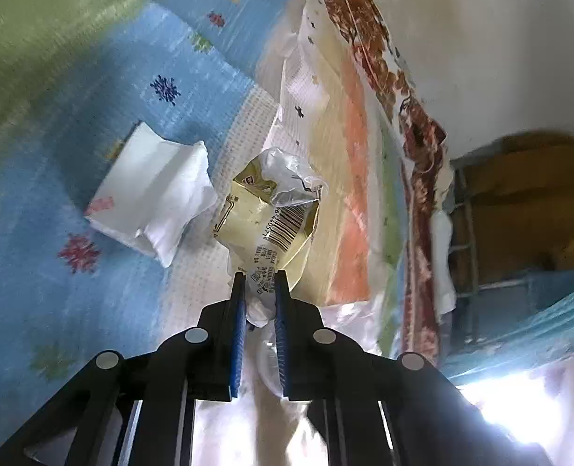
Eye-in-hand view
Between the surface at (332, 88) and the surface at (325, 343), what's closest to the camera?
Comparing how far the surface at (332, 88) and the surface at (325, 343) are from the camera, the nearer is the surface at (325, 343).
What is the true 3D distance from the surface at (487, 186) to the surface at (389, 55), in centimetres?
The surface at (487, 186) and the surface at (389, 55) are 73.9cm apart.
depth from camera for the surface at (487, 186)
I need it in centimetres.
The surface at (487, 186) sits 104.4cm from the camera.
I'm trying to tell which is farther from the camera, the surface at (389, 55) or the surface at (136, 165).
Of the surface at (389, 55) and the surface at (136, 165), the one with the larger depth is the surface at (389, 55).
